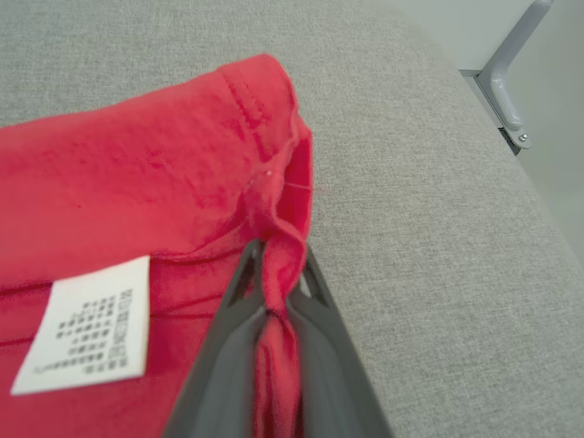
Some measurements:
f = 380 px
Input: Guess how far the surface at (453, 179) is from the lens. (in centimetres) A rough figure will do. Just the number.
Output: 22
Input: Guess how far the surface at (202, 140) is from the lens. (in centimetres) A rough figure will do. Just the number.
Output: 15
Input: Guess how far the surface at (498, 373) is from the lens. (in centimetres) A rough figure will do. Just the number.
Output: 16
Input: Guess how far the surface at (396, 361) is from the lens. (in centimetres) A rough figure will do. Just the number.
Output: 15
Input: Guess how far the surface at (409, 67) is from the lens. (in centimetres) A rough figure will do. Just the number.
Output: 27
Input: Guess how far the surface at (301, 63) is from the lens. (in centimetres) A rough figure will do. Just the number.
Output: 24
